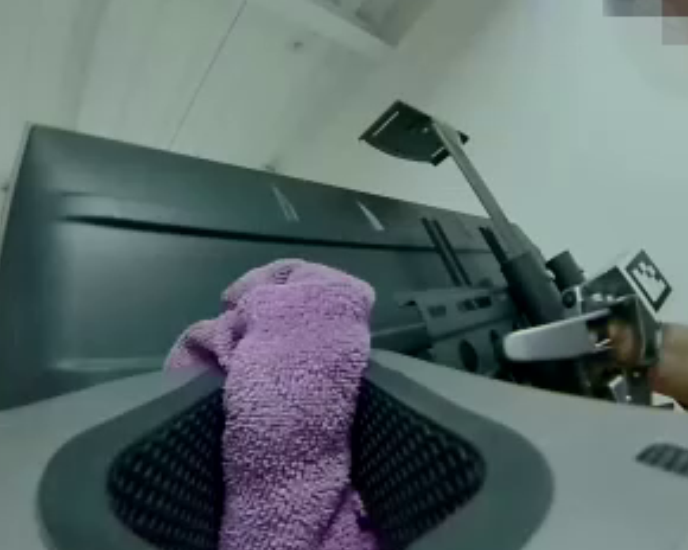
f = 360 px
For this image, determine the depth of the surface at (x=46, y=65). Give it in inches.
Roughly 37.7 inches

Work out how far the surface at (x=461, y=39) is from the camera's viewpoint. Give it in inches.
Roughly 46.8 inches

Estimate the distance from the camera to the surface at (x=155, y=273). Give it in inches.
Roughly 10.0 inches

